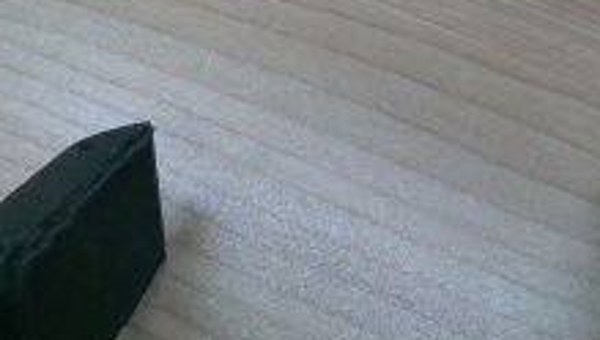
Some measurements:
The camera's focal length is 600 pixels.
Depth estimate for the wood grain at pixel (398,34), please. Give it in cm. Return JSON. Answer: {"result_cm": 11.7}
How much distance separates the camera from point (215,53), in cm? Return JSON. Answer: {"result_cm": 11.9}
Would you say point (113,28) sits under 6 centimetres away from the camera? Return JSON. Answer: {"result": false}
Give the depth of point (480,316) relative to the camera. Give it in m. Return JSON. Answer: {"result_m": 0.096}
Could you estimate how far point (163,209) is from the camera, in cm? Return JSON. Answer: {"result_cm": 10.9}
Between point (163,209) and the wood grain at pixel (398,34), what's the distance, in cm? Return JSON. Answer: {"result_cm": 5.6}
